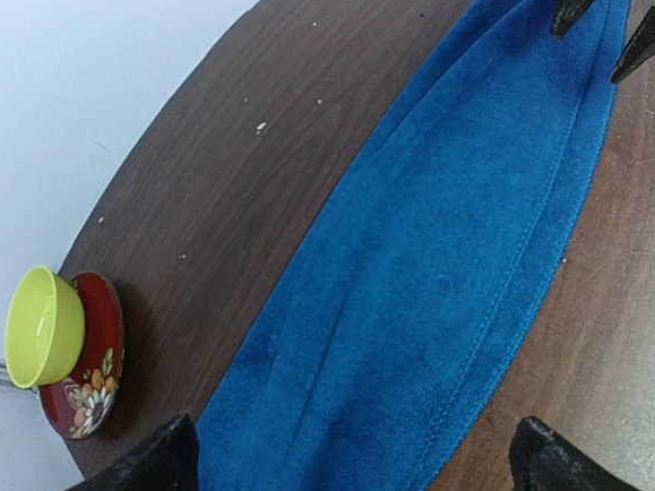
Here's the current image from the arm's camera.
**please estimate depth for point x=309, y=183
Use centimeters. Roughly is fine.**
Around 27cm.

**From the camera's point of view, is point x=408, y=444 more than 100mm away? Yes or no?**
Yes.

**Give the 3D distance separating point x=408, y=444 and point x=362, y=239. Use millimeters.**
~121mm

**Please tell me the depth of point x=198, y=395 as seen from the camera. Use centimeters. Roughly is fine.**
About 24cm.

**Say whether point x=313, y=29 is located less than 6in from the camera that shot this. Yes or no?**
No.

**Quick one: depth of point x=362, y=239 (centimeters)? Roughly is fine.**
I'd say 23cm.

